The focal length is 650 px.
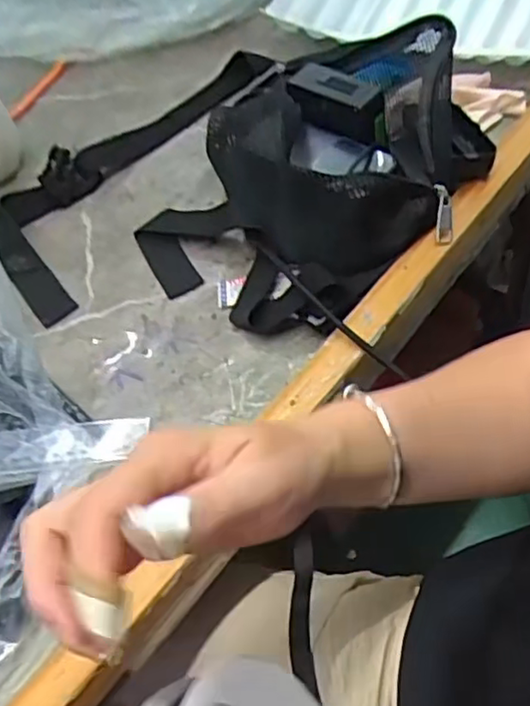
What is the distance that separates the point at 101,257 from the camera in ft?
1.969

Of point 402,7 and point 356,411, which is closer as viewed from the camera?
point 356,411

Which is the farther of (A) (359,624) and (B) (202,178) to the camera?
(B) (202,178)

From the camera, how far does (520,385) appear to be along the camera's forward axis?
34.5 centimetres

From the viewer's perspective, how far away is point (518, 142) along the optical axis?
0.535 m

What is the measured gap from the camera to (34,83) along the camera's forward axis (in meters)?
0.799

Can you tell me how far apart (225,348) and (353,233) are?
0.132 meters

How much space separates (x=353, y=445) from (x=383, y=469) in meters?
0.026

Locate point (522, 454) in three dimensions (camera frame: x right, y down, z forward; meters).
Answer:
(0.147, 0.058, 0.345)

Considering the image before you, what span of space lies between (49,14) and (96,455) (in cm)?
47.8

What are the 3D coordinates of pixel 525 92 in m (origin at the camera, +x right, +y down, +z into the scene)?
(0.238, -0.232, 0.593)

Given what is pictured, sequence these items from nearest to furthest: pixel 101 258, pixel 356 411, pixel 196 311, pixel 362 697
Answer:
1. pixel 356 411
2. pixel 362 697
3. pixel 196 311
4. pixel 101 258

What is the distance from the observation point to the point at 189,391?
49.5 centimetres

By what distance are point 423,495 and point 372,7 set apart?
67.5 cm

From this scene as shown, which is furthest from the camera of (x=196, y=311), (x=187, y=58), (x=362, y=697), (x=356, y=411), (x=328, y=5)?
(x=328, y=5)

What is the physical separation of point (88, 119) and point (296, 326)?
324 mm

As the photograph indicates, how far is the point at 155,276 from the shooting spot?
1.867ft

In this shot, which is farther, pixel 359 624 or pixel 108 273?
pixel 108 273

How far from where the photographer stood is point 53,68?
0.779 m

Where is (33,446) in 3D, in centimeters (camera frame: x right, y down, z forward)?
(-15.9, 7.0, 48.5)

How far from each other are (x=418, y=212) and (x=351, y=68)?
0.598ft

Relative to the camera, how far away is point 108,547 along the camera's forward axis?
21.7cm

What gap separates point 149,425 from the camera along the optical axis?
1.568 ft
